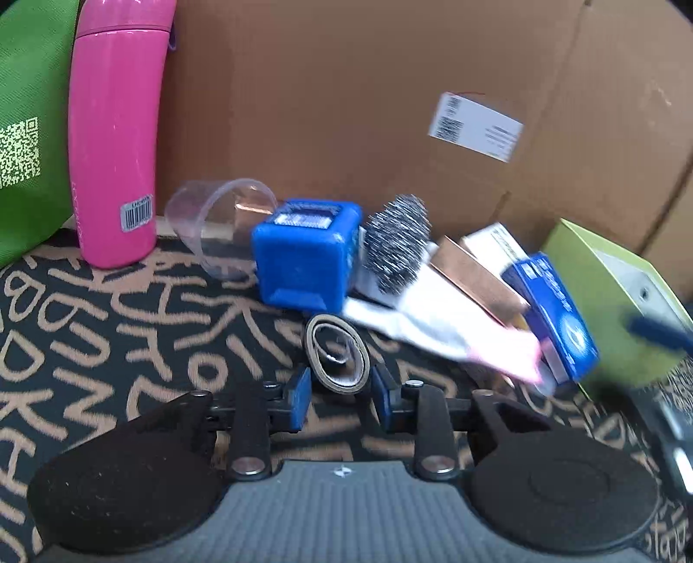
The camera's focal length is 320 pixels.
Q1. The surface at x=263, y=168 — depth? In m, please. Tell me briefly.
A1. The surface at x=263, y=168 sits about 0.226 metres away.

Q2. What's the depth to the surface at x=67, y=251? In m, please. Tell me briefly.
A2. 0.173 metres, roughly.

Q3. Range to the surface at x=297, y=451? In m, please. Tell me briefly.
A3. About 0.136 metres.

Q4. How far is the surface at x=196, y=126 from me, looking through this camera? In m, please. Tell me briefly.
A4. It's about 0.195 metres away.

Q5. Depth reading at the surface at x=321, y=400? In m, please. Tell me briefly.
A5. Roughly 0.159 metres from the viewpoint.

